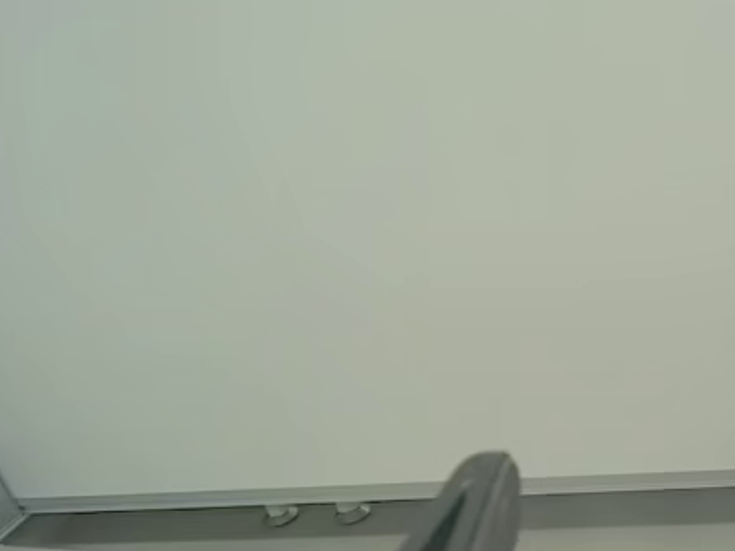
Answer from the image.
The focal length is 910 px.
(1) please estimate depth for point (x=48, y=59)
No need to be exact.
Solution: ~0.94m
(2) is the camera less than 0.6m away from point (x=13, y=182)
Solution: no
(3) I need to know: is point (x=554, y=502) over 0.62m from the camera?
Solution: yes
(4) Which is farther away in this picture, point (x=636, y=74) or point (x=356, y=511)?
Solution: point (x=356, y=511)
